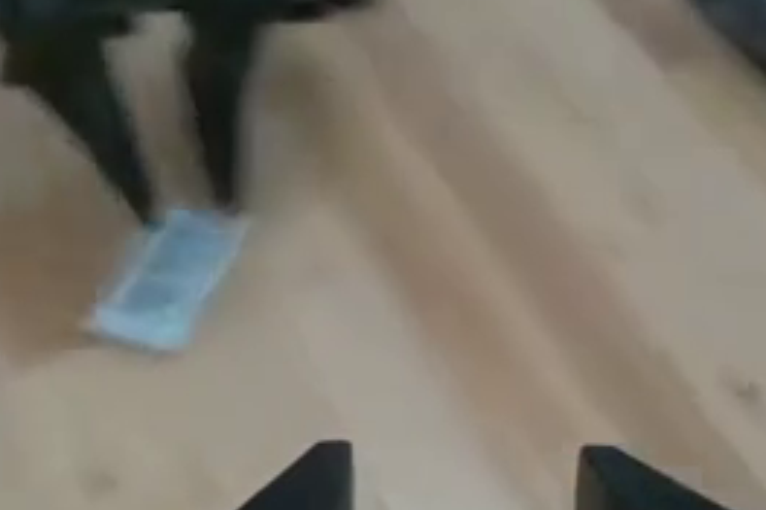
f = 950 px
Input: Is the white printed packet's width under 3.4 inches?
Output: yes
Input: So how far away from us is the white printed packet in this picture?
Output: approx. 13.5 inches
